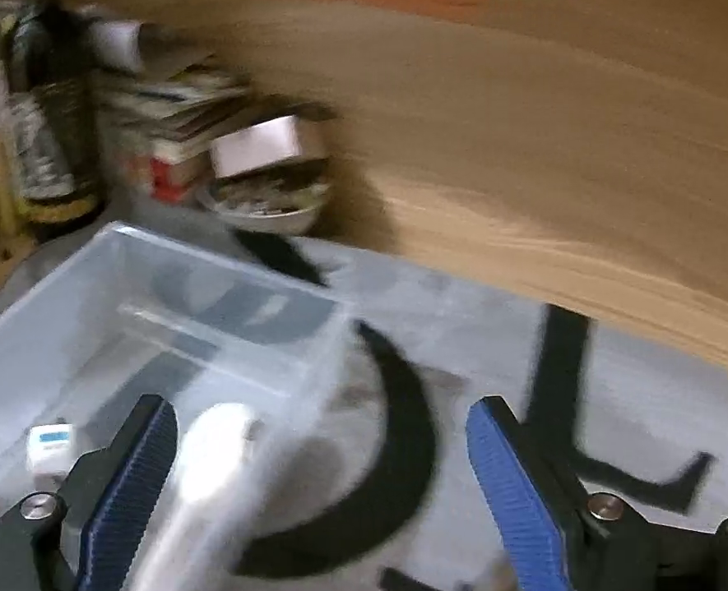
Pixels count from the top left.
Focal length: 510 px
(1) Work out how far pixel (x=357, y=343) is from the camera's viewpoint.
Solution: 344mm
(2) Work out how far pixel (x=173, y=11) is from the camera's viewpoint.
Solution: 418mm
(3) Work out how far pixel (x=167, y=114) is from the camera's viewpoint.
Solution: 347mm
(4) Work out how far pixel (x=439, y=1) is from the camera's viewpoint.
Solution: 343mm
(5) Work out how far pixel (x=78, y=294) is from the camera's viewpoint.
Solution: 271mm
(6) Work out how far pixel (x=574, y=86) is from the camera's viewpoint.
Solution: 343mm
